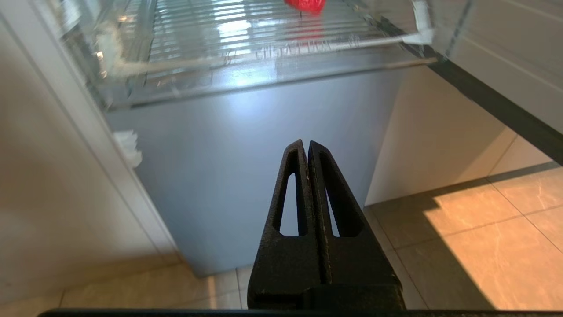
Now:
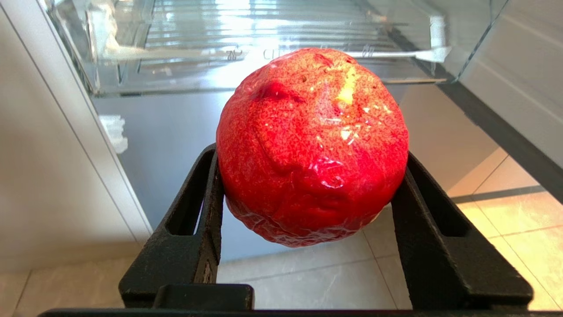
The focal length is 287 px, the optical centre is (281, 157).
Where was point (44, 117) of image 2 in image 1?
[63, 141]
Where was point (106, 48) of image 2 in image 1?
[114, 66]
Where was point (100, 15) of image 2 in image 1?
[106, 37]
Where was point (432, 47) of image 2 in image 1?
[418, 30]
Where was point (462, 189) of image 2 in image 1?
[476, 171]
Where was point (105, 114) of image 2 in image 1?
[119, 131]
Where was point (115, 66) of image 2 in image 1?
[123, 83]
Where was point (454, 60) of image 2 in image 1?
[441, 40]
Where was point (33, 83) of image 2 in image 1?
[51, 110]
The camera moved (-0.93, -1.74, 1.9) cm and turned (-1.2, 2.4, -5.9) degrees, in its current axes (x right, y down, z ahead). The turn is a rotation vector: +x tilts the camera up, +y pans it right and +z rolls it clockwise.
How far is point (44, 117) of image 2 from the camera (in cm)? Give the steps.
Match in image 1: (63, 141)
Lens distortion: small
With the camera's turn undone = (63, 141) rotated by (1.2, -2.4, 5.9) degrees = (46, 111)
Disparity in y = 111 − 117 = -6 px, too small to triangulate
Depth by eye ≈ 57.9 cm
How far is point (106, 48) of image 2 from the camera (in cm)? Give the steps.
Match in image 1: (114, 66)
Lens distortion: small
With the camera's turn undone = (114, 66) rotated by (1.2, -2.4, 5.9) degrees = (107, 39)
Disparity in y = 39 − 48 = -9 px, too small to triangulate
Depth by eye ≈ 30.8 cm
